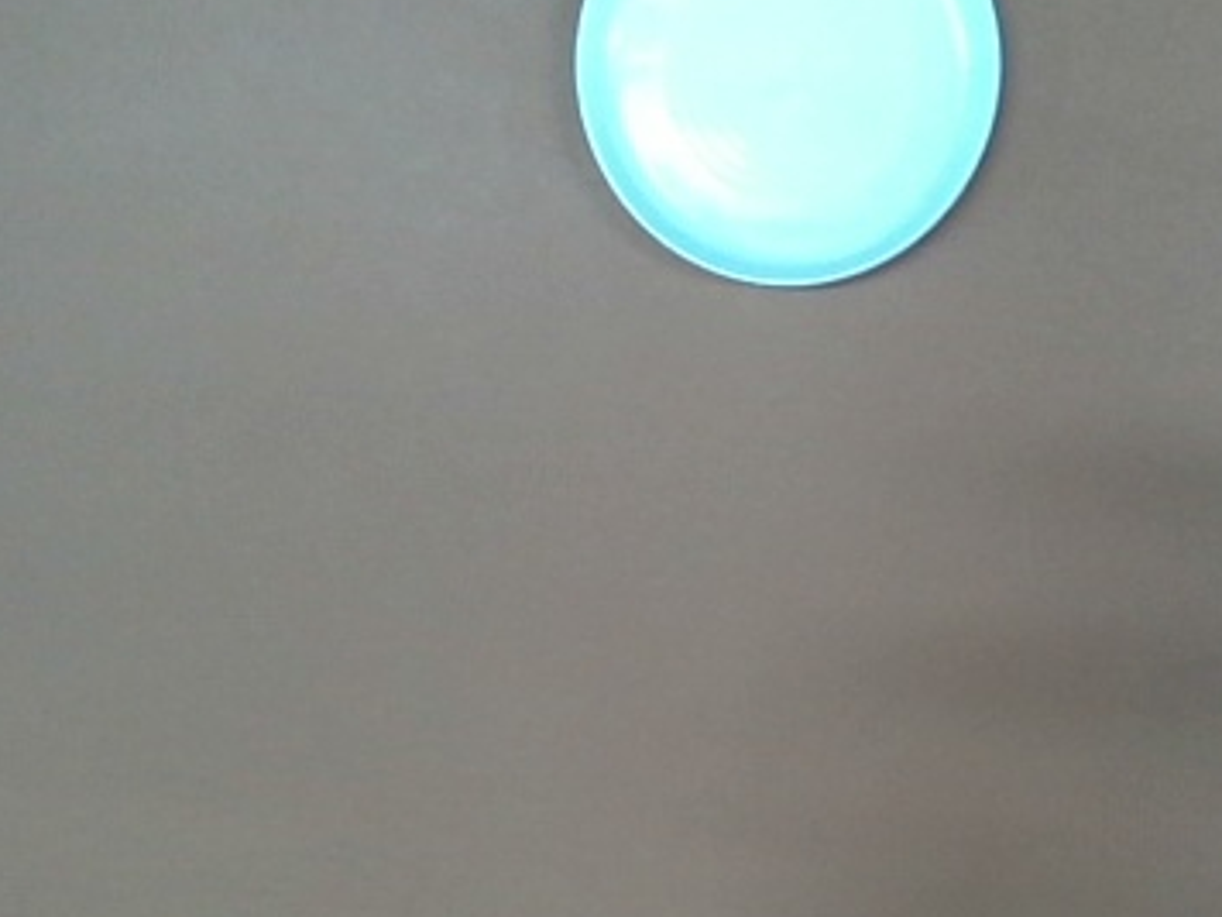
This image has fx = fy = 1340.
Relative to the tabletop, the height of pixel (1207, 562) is 0.000 m.
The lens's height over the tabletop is 0.629 m.
